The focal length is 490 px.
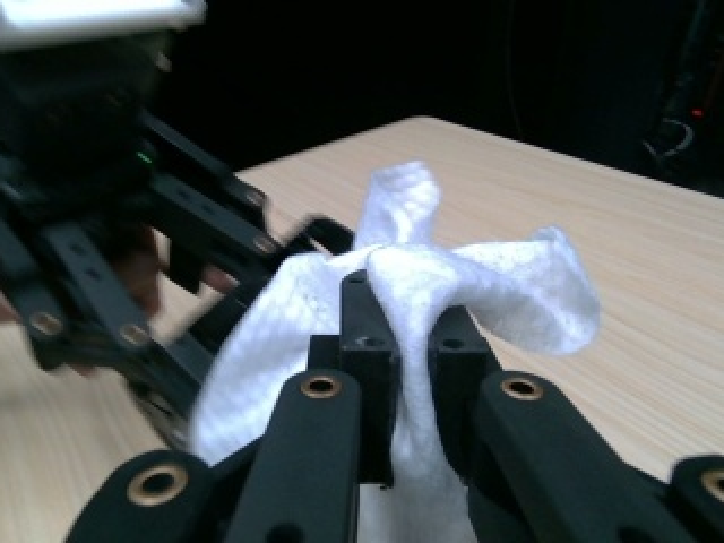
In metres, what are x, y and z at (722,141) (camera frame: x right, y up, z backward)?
(1.196, 0.432, -1.666)

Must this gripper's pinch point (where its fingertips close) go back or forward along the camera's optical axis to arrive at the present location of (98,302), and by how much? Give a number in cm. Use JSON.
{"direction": "forward", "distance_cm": 2.4}

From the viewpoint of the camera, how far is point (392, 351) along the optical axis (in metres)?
0.075

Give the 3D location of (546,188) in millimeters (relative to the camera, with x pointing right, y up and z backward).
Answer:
(181, 81, -490)

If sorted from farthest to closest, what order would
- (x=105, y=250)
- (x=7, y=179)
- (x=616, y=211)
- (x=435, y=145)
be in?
(x=435, y=145) → (x=616, y=211) → (x=105, y=250) → (x=7, y=179)

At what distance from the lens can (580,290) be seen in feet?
0.333

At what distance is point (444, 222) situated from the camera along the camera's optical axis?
444 millimetres

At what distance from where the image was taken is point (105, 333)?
135 millimetres

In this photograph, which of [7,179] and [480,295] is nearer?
[480,295]

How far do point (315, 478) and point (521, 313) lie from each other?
2.46 inches

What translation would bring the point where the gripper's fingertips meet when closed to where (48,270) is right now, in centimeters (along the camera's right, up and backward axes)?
(-10.0, 0.7, -3.4)

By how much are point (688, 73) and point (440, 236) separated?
1.743 metres

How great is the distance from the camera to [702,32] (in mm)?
1605

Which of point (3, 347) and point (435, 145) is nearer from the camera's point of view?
point (3, 347)

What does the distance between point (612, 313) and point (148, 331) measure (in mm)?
300

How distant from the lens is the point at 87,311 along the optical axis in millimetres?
141

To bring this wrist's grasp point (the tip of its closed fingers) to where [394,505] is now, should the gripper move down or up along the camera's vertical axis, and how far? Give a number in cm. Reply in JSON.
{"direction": "down", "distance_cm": 3.1}

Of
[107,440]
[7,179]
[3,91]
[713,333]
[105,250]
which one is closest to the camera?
[3,91]

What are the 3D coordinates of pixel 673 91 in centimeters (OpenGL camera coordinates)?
(104.7, 60.7, -168.6)

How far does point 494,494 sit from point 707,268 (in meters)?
0.388

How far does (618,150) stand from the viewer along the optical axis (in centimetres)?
167.0

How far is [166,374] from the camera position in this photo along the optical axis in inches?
5.40

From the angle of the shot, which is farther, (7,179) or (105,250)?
(105,250)

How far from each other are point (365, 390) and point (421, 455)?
0.046 ft

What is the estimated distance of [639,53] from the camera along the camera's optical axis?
152.9 cm

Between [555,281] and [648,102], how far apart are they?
1.795 metres

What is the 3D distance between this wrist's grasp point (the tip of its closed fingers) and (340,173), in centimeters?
44.8
